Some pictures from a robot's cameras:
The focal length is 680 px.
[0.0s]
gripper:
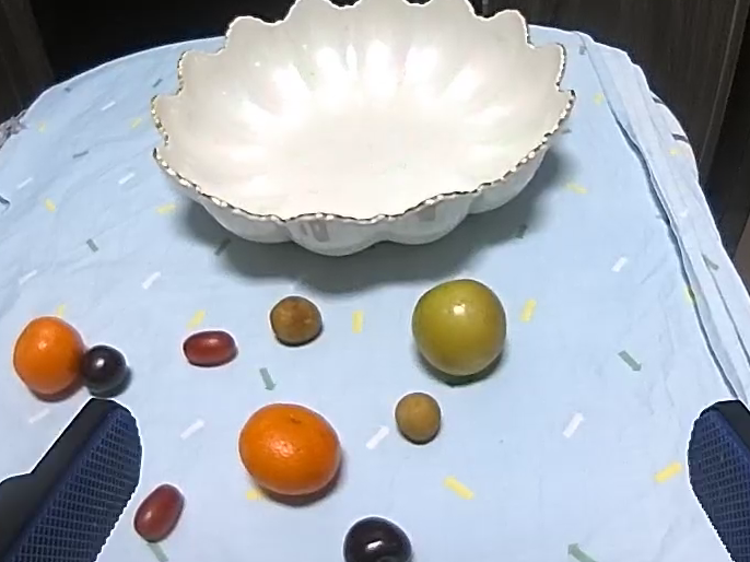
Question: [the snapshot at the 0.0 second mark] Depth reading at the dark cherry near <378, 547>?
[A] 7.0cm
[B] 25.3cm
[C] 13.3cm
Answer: [B]

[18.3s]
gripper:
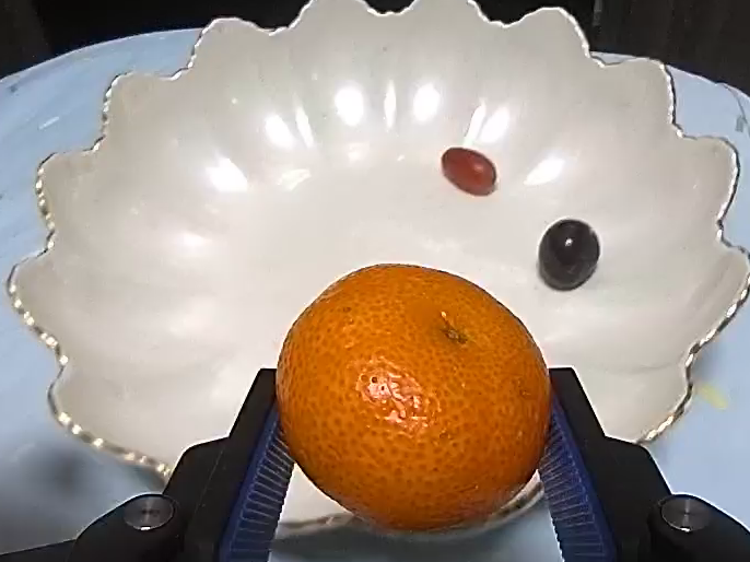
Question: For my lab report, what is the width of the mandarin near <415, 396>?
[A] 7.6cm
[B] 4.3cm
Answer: [B]

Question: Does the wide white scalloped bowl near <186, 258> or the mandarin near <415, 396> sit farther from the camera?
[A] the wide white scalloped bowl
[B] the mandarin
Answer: [A]

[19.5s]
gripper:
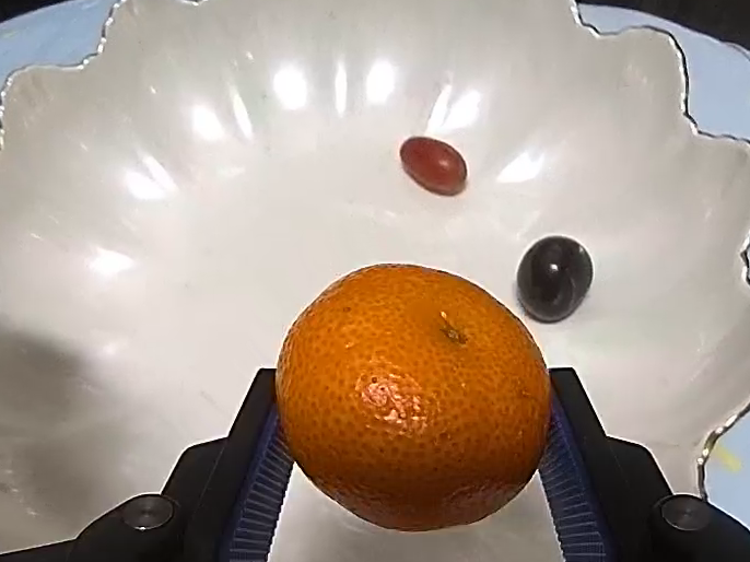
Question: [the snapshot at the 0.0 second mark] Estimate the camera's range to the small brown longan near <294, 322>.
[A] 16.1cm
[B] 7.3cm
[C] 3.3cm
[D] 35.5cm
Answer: [D]

